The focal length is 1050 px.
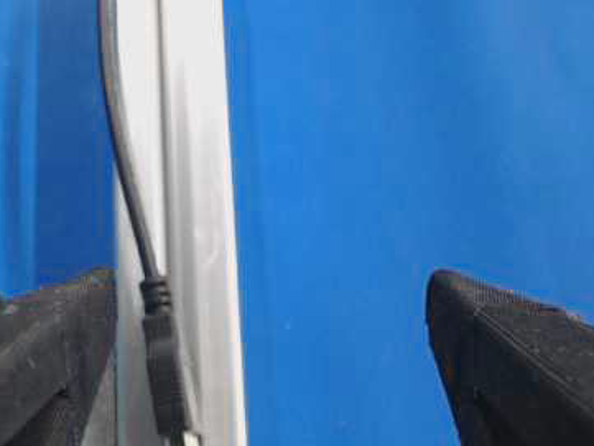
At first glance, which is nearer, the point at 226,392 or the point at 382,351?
the point at 226,392

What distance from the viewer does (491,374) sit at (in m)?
0.12

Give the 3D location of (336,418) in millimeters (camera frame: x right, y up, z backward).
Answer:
(10, -52, -276)

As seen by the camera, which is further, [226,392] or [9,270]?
[9,270]

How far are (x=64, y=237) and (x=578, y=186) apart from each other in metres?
0.15

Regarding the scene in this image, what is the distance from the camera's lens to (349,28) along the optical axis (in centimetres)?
32.6

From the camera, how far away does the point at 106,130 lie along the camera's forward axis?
29.9cm

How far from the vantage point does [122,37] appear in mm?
283

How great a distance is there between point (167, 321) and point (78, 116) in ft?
0.29

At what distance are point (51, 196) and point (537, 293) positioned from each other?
0.455 feet

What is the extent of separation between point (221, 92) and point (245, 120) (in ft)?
0.09

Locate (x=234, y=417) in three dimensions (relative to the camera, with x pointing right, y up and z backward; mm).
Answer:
(-15, -46, -246)

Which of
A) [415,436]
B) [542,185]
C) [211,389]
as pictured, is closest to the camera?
[211,389]

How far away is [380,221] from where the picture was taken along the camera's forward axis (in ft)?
0.99

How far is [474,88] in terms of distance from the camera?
1.061 feet

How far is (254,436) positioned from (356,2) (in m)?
0.14

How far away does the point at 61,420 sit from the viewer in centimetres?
13.5

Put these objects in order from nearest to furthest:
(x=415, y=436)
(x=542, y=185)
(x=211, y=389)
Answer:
(x=211, y=389) < (x=415, y=436) < (x=542, y=185)

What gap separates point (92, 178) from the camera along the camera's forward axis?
0.959 ft

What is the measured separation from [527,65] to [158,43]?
0.12m

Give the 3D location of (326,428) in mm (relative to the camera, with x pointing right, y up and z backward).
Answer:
(8, -54, -274)

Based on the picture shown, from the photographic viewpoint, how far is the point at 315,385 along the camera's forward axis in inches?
10.96
